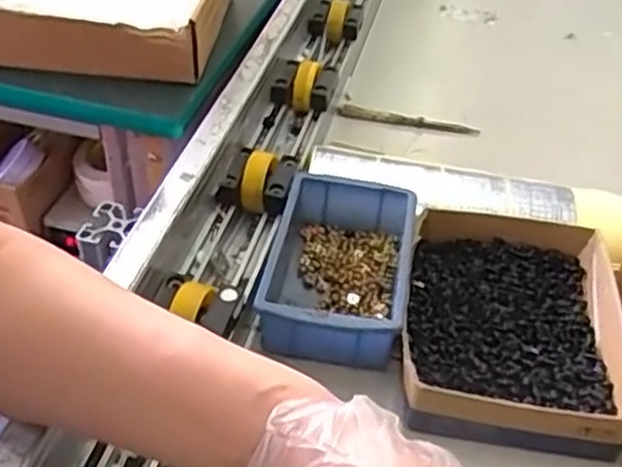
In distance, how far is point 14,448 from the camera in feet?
1.091

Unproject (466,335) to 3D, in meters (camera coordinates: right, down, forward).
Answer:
(0.104, 0.068, 0.471)

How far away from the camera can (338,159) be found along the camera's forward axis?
58.7 cm

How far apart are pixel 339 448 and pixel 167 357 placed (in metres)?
0.095

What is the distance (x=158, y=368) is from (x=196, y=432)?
30 millimetres

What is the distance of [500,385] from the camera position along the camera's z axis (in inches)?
17.43

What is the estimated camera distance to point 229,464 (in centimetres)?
27.1

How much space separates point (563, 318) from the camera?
1.620 ft

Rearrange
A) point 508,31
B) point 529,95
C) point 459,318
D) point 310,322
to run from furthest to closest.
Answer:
point 529,95, point 508,31, point 459,318, point 310,322

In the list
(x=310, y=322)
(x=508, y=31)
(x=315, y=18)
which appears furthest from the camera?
(x=508, y=31)

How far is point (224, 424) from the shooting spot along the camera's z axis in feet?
0.878

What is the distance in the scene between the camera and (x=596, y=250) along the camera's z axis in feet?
1.692

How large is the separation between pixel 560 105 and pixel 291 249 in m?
0.647

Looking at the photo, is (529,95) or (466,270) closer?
(466,270)

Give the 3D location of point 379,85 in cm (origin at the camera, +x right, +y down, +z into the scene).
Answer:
(11.5, -24.7, 117.7)

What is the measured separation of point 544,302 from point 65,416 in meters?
0.336

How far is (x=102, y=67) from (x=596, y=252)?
1.342 feet

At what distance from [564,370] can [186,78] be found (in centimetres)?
35.8

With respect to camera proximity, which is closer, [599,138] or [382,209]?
[382,209]

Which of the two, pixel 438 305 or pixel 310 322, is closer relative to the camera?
pixel 310 322

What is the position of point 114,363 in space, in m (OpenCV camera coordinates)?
(-0.079, 0.052, 0.293)

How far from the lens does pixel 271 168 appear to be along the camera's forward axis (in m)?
0.542

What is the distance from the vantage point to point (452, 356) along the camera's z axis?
45.5cm
